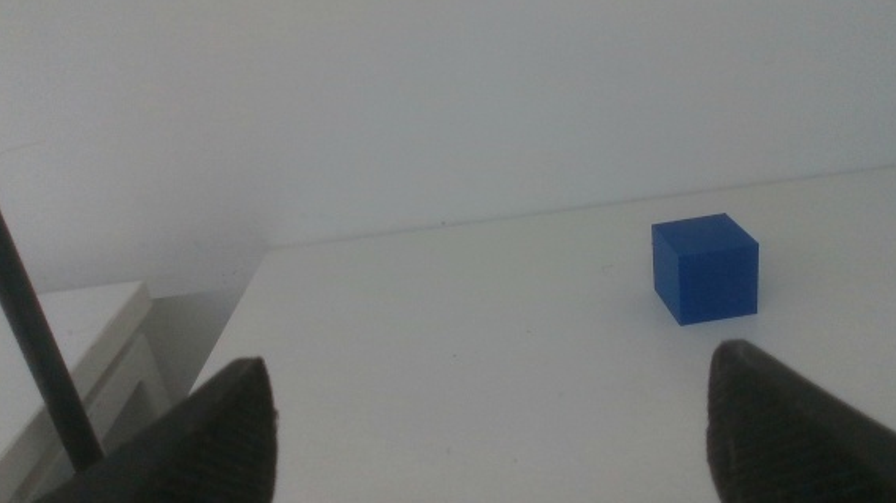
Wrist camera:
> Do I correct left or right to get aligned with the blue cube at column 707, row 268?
right
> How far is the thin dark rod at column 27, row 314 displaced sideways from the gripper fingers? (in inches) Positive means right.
-9.5
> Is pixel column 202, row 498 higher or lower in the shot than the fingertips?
lower
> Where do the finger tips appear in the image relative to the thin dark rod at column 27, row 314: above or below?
below
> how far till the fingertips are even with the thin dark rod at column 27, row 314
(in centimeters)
23.9
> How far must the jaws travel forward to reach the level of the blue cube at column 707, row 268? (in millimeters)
285
